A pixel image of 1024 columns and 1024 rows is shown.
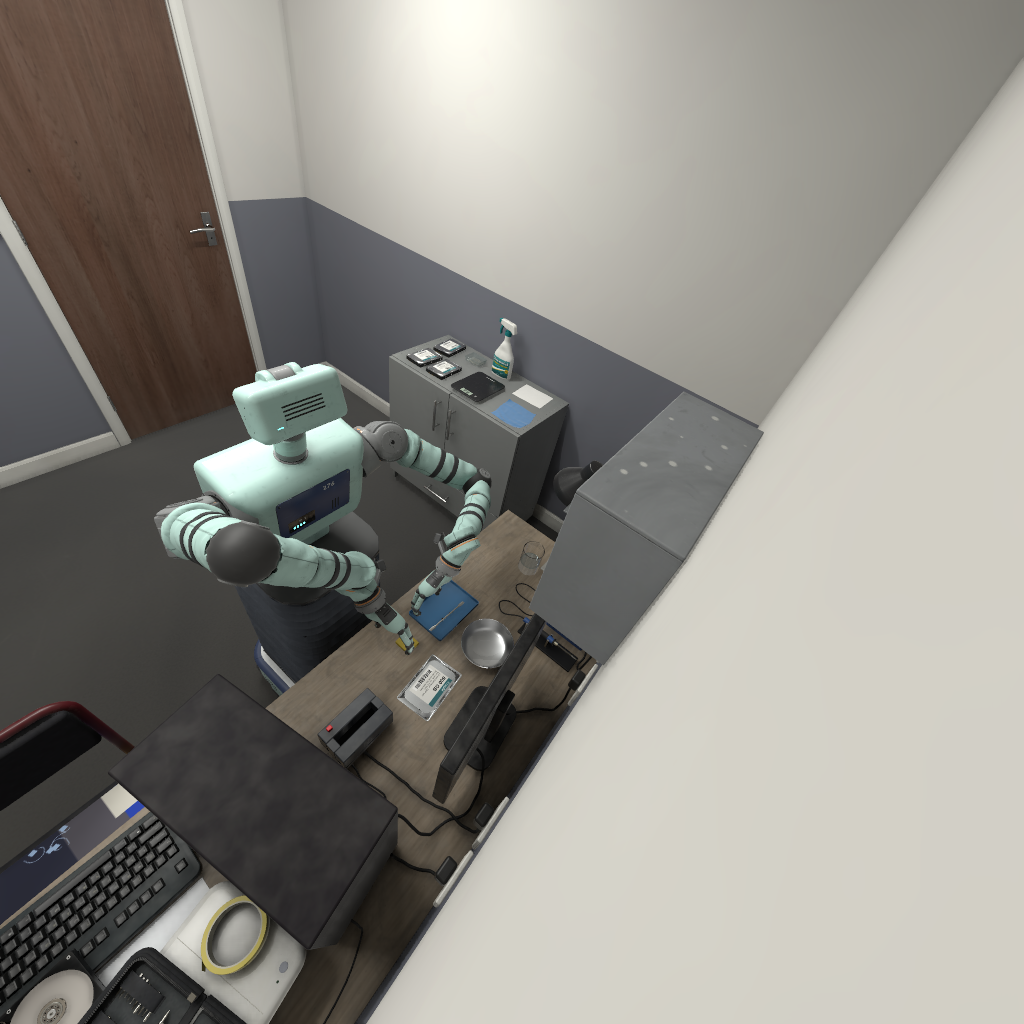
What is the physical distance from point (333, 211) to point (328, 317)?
0.675 m

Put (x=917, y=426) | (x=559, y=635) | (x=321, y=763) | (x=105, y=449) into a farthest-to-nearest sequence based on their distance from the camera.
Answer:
1. (x=105, y=449)
2. (x=559, y=635)
3. (x=321, y=763)
4. (x=917, y=426)

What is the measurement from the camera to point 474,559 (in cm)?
146.0

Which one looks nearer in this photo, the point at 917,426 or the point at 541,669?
the point at 917,426

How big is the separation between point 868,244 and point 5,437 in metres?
3.514

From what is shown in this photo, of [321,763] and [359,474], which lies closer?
[321,763]

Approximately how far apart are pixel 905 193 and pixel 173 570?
295.7 centimetres

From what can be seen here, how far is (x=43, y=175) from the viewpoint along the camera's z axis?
1.735 meters

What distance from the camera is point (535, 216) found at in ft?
5.889

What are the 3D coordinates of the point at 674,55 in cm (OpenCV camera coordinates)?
(48.1, -135.2, 130.9)

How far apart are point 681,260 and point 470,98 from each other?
1.057 metres

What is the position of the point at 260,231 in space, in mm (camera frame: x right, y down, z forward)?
(-1391, -1551, 2444)

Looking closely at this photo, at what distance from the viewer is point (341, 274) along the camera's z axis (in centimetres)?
267.8

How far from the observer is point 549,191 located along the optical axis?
1.714m

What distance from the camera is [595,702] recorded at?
0.436m

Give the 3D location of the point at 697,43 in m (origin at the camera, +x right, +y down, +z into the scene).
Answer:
(0.532, -1.343, 1.267)

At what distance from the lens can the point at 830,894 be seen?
1.63 inches

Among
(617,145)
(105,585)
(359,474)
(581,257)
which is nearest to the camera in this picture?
(359,474)

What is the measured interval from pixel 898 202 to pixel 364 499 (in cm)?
244.4

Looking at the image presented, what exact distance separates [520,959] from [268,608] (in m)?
1.265

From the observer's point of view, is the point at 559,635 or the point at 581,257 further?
the point at 581,257

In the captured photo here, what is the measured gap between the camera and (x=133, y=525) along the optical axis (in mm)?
2152

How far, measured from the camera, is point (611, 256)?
1696mm
